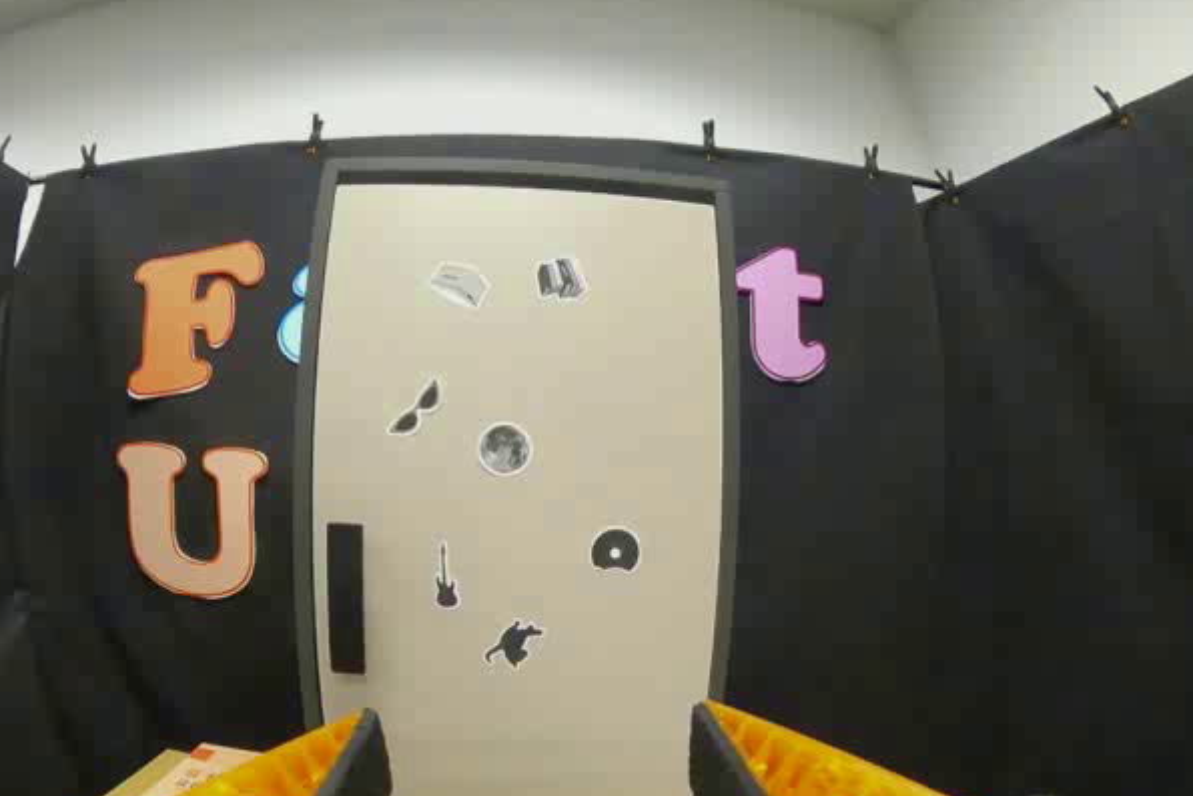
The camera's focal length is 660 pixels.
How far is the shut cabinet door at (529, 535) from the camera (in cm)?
56.5
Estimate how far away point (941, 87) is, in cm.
140.8
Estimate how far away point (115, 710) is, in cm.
102.6
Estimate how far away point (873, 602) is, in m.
1.086
